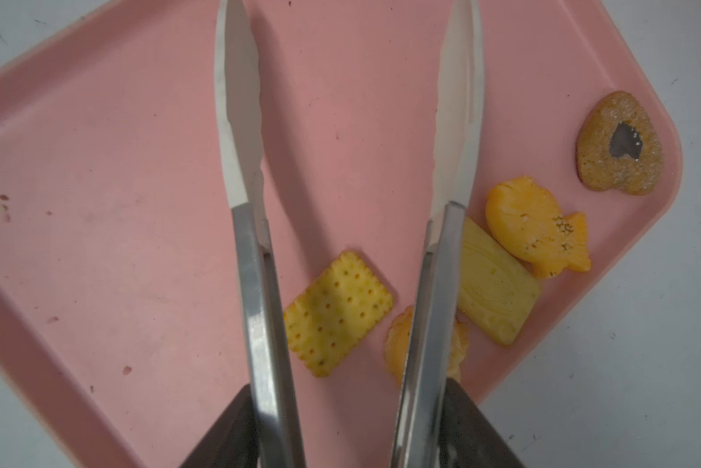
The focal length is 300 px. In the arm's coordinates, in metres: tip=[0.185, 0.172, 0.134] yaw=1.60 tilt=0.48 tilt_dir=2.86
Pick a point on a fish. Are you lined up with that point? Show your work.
Fish: pixel (535, 223)
Where the gripper would land: (311, 324)
Gap right in the image ≈ 0.133 m
Gap up in the image ≈ 0.053 m
Image right, in the arm's axes = (cos(yaw), sin(yaw)) = (cos(1.60), sin(1.60)) = (-0.029, 1.000)
Image up, in the arm's axes = (-sin(yaw), cos(yaw)) = (-1.000, -0.029)
Move = gap right · image right + gap up · image up = 0.133 · (-0.029, 1.000) + 0.053 · (-1.000, -0.029) = (-0.057, 0.131) m
Goal = tip + move = (0.185, 0.172) + (-0.057, 0.131) = (0.128, 0.303) m
Length of the move = √((-0.057)² + 0.131²) = 0.143 m
Lined up (within 0.02 m)? 0.143 ≥ 0.02, so no
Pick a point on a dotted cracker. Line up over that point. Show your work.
Dotted cracker: pixel (336, 311)
Where the gripper would land: (311, 324)
Gap right in the image ≈ 0.014 m
Gap up in the image ≈ 0.007 m
Image right, in the arm's axes = (cos(yaw), sin(yaw)) = (cos(1.60), sin(1.60)) = (-0.029, 1.000)
Image up, in the arm's axes = (-sin(yaw), cos(yaw)) = (-1.000, -0.029)
Move = gap right · image right + gap up · image up = 0.014 · (-0.029, 1.000) + 0.007 · (-1.000, -0.029) = (-0.007, 0.014) m
Goal = tip + move = (0.185, 0.172) + (-0.007, 0.014) = (0.178, 0.186) m
Length of the move = √((-0.007)² + 0.014²) = 0.016 m
Already lined up (within 0.02 m)? 0.016 < 0.02, so yes
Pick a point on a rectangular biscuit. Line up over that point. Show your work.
Rectangular biscuit: pixel (493, 288)
Where the gripper would land: (311, 324)
Gap right in the image ≈ 0.106 m
Gap up in the image ≈ 0.018 m
Image right, in the arm's axes = (cos(yaw), sin(yaw)) = (cos(1.60), sin(1.60)) = (-0.029, 1.000)
Image up, in the arm's axes = (-sin(yaw), cos(yaw)) = (-1.000, -0.029)
Move = gap right · image right + gap up · image up = 0.106 · (-0.029, 1.000) + 0.018 · (-1.000, -0.029) = (-0.021, 0.105) m
Goal = tip + move = (0.185, 0.172) + (-0.021, 0.105) = (0.164, 0.277) m
Length of the move = √((-0.021)² + 0.105²) = 0.107 m
Already lined up (within 0.02 m)? 0.107 ≥ 0.02, so no
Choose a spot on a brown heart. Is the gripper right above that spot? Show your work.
Brown heart: pixel (618, 143)
Where the gripper would land: (311, 324)
Gap right in the image ≈ 0.214 m
Gap up in the image ≈ 0.106 m
Image right, in the arm's axes = (cos(yaw), sin(yaw)) = (cos(1.60), sin(1.60)) = (-0.029, 1.000)
Image up, in the arm's axes = (-sin(yaw), cos(yaw)) = (-1.000, -0.029)
Move = gap right · image right + gap up · image up = 0.214 · (-0.029, 1.000) + 0.106 · (-1.000, -0.029) = (-0.112, 0.211) m
Goal = tip + move = (0.185, 0.172) + (-0.112, 0.211) = (0.073, 0.383) m
Length of the move = √((-0.112)² + 0.211²) = 0.239 m
Lined up (within 0.02 m)? 0.239 ≥ 0.02, so no
